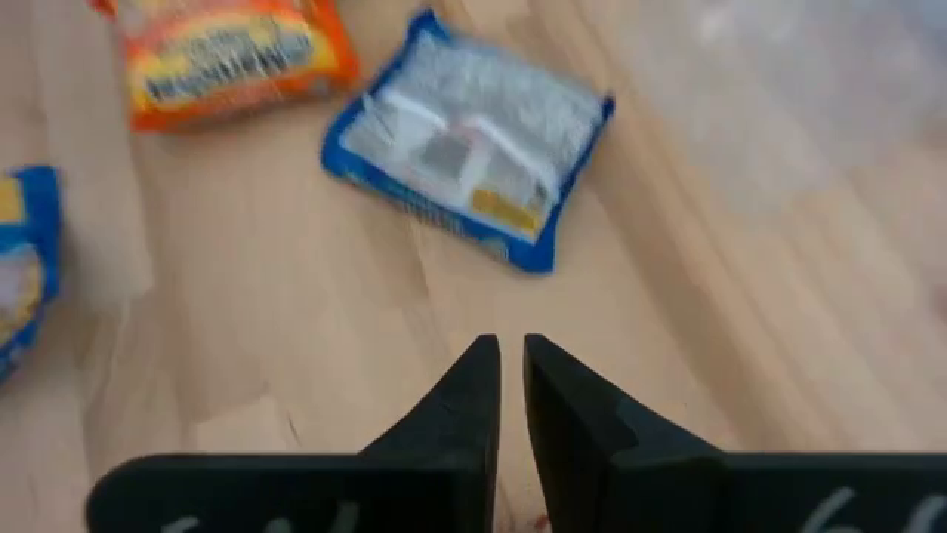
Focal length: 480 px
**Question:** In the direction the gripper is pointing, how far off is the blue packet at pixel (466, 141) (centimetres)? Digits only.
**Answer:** 17.2

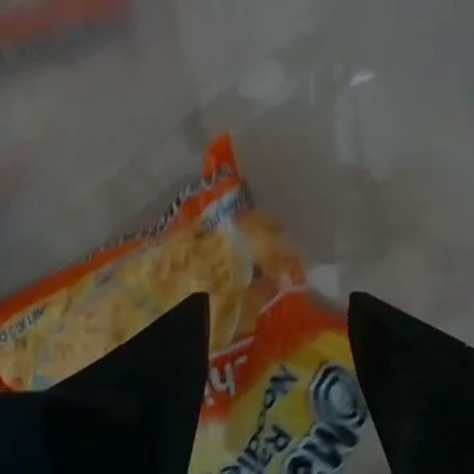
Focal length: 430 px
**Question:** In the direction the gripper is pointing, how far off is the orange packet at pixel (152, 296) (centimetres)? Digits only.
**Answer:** 2.8

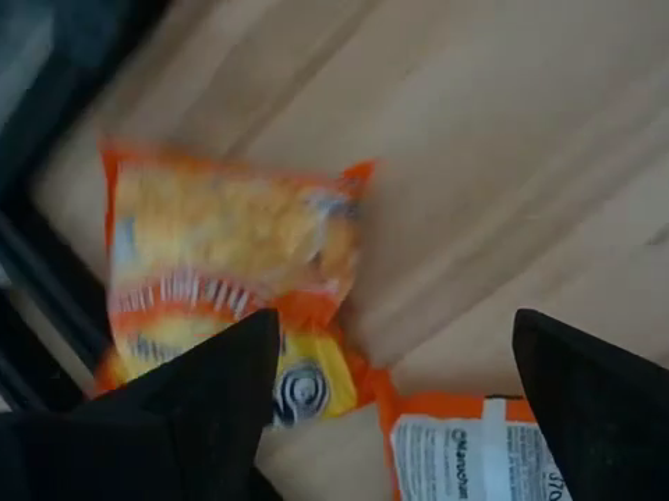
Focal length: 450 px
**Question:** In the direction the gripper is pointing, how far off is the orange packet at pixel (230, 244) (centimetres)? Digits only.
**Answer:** 6.3

